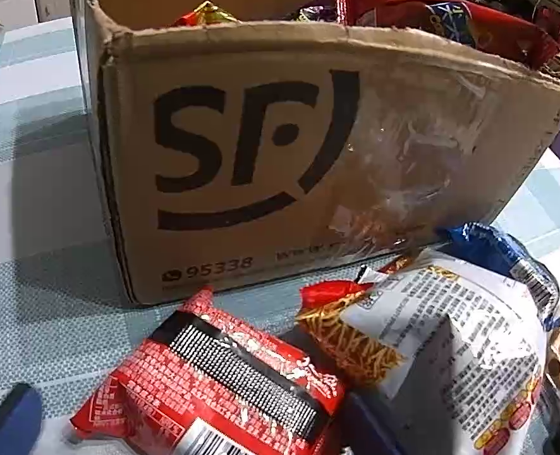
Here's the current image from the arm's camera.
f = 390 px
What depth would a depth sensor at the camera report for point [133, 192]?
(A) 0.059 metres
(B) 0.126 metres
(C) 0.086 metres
(C) 0.086 metres
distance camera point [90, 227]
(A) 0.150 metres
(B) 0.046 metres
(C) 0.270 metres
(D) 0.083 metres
(A) 0.150 metres
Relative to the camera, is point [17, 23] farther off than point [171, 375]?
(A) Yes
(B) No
(A) Yes
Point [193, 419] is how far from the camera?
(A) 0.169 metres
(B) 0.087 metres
(B) 0.087 metres
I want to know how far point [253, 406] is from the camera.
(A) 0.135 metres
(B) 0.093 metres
(B) 0.093 metres
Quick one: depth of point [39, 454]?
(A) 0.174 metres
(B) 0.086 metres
(B) 0.086 metres
